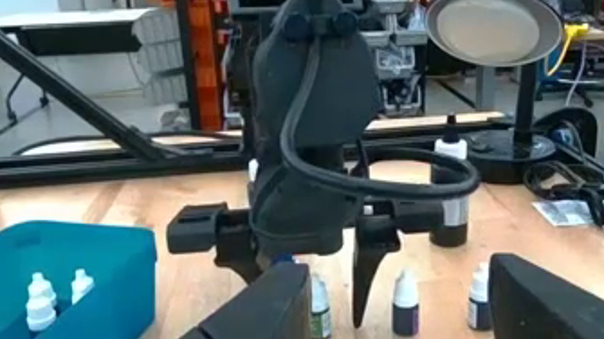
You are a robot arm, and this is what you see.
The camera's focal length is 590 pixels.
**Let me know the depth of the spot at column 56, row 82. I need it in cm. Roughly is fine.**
74 centimetres.

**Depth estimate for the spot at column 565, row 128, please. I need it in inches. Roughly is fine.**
30 inches.

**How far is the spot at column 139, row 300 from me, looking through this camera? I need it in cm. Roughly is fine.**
43 centimetres.

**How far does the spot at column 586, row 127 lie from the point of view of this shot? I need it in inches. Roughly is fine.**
31 inches.

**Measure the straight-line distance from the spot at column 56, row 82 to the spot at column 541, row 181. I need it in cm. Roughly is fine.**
59 centimetres.

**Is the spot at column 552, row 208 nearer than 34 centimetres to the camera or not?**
No.

